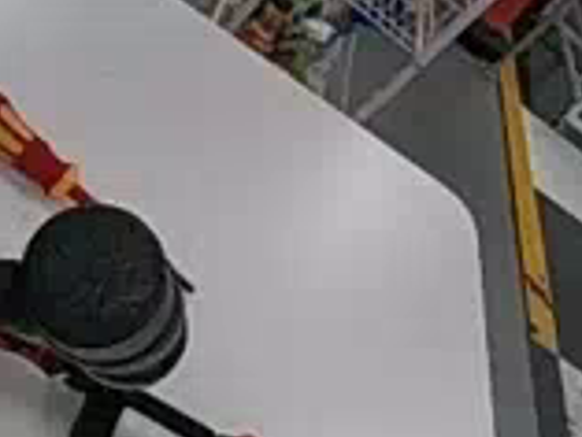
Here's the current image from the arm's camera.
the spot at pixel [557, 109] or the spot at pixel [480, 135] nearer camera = spot at pixel [480, 135]
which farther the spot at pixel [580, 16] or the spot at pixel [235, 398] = spot at pixel [580, 16]
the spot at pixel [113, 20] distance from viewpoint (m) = 0.64
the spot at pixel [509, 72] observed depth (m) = 3.53
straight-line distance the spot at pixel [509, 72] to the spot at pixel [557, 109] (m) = 0.28
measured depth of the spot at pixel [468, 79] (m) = 3.22
